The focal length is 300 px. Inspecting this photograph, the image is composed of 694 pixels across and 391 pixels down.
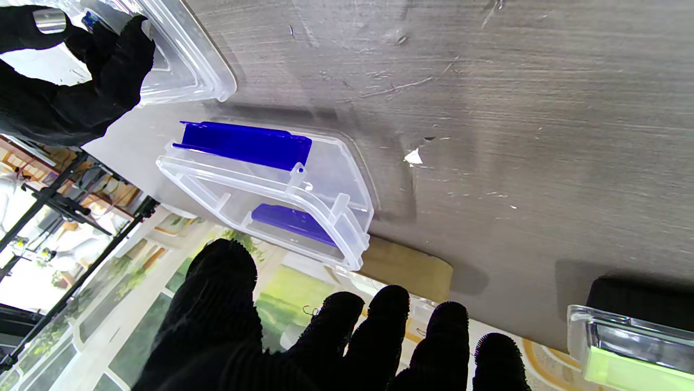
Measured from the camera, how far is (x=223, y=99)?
0.884ft

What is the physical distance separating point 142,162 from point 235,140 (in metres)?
0.49

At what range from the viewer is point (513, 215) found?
0.725 ft

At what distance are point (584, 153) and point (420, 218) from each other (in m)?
0.15

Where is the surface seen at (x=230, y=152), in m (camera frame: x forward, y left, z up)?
(0.244, 0.090, 0.045)

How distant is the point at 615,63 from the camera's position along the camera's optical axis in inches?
4.43

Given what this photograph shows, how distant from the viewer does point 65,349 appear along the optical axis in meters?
0.79

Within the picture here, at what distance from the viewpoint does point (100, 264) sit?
1011 millimetres

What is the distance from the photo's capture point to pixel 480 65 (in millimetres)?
138

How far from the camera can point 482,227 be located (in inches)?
9.96

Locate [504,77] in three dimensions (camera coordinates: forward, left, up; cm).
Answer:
(13.7, -7.7, 6.0)

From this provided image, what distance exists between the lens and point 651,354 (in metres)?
0.20

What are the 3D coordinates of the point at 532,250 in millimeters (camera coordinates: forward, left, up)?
(247, -162, -35)

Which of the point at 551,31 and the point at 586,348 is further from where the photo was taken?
the point at 586,348

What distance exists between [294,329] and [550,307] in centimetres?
43.0

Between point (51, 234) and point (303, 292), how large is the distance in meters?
2.42

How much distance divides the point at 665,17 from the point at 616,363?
234mm

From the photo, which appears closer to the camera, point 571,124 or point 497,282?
point 571,124

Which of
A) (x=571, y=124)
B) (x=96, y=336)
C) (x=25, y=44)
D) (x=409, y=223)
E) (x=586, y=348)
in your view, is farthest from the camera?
(x=96, y=336)

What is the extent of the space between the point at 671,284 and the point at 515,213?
0.12 metres

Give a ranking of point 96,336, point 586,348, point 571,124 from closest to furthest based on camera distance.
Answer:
point 571,124
point 586,348
point 96,336

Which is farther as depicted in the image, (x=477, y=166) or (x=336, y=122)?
(x=336, y=122)

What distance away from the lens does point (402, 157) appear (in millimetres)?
223
